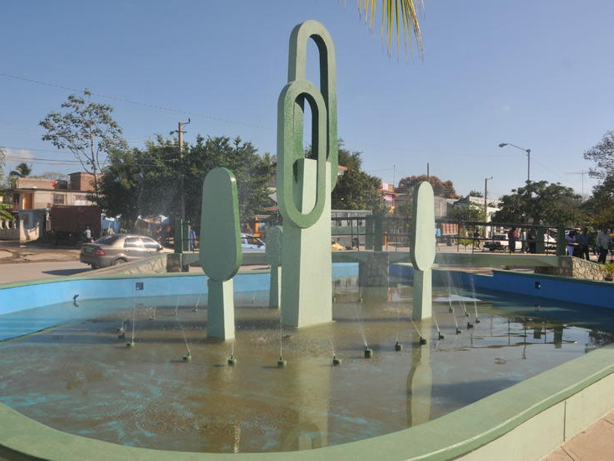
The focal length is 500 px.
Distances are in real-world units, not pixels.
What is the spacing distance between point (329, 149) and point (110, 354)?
546cm

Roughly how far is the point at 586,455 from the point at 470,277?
12.4 meters

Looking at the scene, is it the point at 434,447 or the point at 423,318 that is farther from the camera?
the point at 423,318

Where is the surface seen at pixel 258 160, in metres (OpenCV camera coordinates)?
(-3.48, -5.00, 36.05)

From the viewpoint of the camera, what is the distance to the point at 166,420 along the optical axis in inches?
182

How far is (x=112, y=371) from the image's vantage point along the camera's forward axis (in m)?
6.19

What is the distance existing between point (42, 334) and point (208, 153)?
26654mm

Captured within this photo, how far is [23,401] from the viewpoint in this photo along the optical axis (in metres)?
5.07

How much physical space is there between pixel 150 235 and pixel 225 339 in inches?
1261

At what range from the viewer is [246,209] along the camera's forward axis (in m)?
35.4

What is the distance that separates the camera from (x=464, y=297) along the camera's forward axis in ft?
44.5

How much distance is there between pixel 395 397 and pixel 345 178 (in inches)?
1722

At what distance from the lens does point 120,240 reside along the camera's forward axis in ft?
63.1

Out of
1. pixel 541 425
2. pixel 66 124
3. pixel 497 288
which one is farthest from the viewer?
pixel 66 124

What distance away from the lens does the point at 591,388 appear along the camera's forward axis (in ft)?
14.2

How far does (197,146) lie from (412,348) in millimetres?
29398

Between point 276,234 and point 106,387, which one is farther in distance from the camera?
point 276,234

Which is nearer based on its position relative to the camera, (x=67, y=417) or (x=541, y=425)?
(x=541, y=425)

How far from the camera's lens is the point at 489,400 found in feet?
12.1

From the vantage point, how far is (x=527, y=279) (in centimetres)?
1388

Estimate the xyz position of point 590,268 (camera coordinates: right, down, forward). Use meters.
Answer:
(9.64, 1.30, 17.34)

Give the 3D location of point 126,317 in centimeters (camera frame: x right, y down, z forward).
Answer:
(-356, 171, 992)

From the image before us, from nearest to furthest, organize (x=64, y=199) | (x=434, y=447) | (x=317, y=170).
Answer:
(x=434, y=447), (x=317, y=170), (x=64, y=199)
